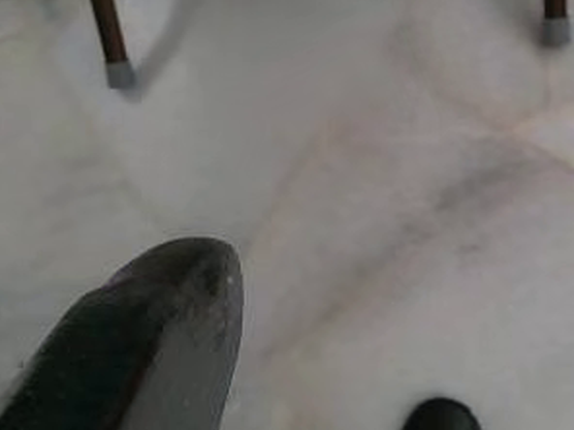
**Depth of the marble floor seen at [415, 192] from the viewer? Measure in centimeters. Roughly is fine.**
68

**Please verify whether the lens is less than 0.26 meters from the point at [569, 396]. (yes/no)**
No.

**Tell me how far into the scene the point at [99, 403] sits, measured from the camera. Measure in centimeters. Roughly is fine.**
7

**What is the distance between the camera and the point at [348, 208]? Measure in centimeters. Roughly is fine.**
69

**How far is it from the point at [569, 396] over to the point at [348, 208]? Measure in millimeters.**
247

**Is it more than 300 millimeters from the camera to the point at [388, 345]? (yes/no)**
Yes.

